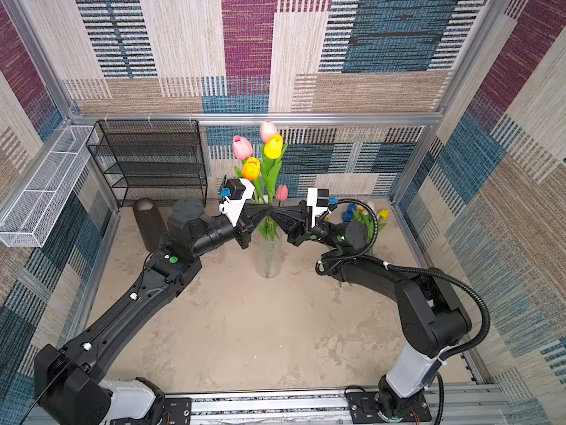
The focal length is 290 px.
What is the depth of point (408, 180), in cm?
119.2
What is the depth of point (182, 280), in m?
0.543
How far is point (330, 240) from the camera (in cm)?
71.3
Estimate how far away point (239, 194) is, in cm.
54.8
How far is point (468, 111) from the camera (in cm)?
87.8
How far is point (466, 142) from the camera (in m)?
0.889
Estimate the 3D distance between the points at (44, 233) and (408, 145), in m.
1.206
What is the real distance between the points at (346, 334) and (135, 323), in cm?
62.4
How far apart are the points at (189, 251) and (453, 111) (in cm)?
96.5
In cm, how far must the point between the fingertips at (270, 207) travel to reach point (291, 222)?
8.4
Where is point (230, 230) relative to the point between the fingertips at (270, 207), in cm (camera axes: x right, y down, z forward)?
-8.6, 5.2, -5.7
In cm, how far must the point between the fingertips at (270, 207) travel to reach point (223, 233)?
13.1
